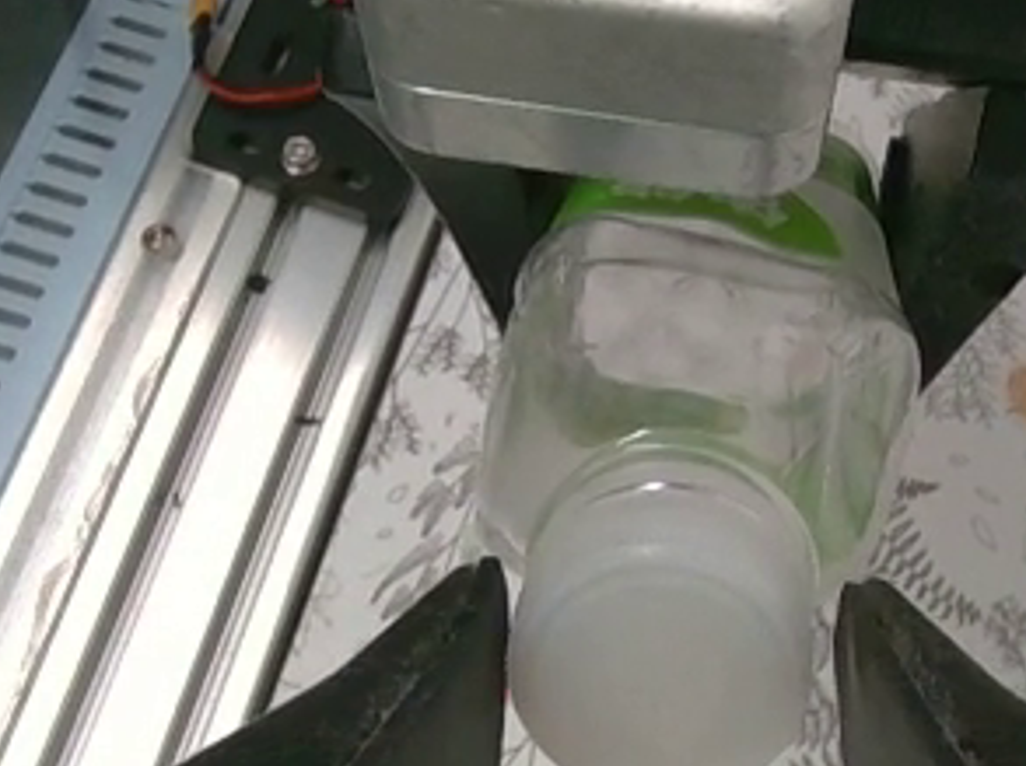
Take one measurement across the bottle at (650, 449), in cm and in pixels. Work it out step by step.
Real size ≈ 5.3 cm
Edge pixels: (491, 412), (883, 504)
Size in pixels = √((883 - 491)² + (504 - 412)²) = 403 px
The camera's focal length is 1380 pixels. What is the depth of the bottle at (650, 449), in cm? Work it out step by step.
Distance from the camera = focal length · real size / size in pixels = 1380 · 5.3 / 403 = 18.1 cm
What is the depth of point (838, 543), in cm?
17.5
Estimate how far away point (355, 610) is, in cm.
41.1
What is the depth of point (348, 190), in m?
0.45
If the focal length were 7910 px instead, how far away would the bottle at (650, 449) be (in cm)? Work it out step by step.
Distance from the camera = focal length · real size / size in pixels = 7910 · 5.3 / 403 = 104.0 cm
